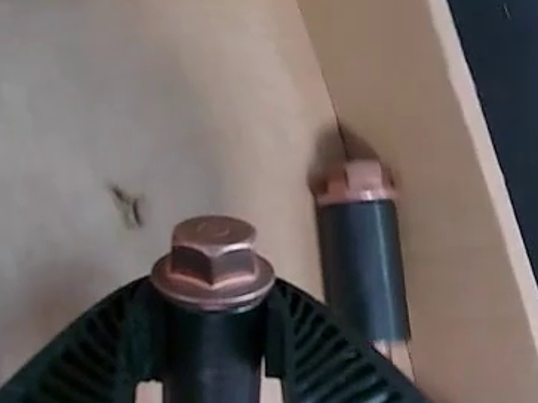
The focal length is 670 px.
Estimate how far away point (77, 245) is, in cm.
14.3
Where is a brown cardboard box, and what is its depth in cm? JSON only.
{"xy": [414, 114], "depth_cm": 16.6}
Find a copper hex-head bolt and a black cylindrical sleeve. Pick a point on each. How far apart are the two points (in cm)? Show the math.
Copper hex-head bolt: pixel (211, 261), depth ≈ 11.0 cm
Black cylindrical sleeve: pixel (211, 374), depth ≈ 11.3 cm
Offset in the image plane ≈ 1.9 cm
Depth offset = 11.3 − 11.0 = 0.3 cm
Distance = √(offset in the image plane² + depth offset²) = √(1.9² + 0.3²) = 1.9 cm
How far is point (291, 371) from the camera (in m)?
0.100
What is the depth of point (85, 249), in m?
0.144
